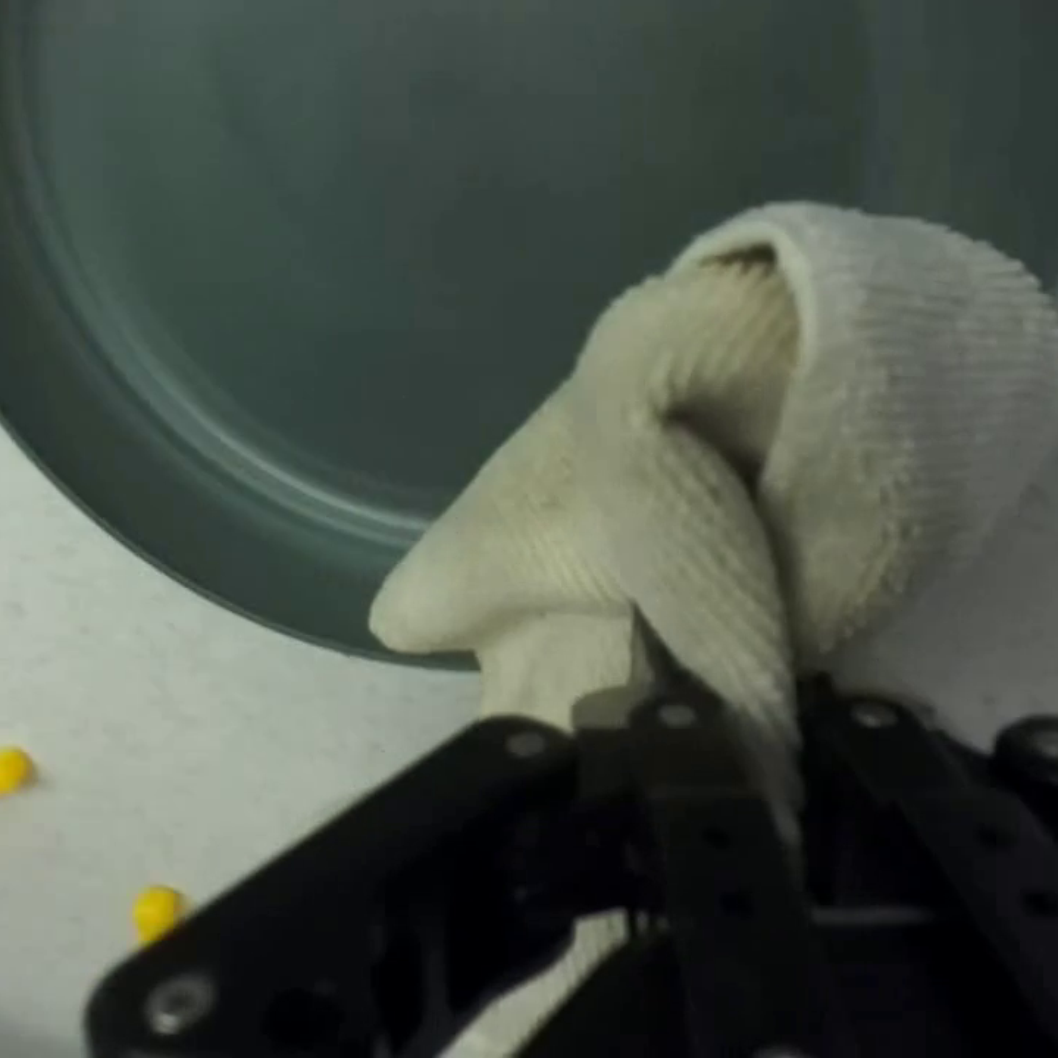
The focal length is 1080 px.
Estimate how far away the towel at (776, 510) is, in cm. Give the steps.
Real span ≈ 5.5 cm
Edges: (578, 361), (896, 600)
Span in the image = √((896 − 578)² + (600 − 361)²) = 398 px
Distance = focal length × real span ÷ span in the image = 1080 × 5.5 ÷ 398 = 14.9 cm
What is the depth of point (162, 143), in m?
0.25
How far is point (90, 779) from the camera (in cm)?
36.3
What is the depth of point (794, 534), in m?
0.14
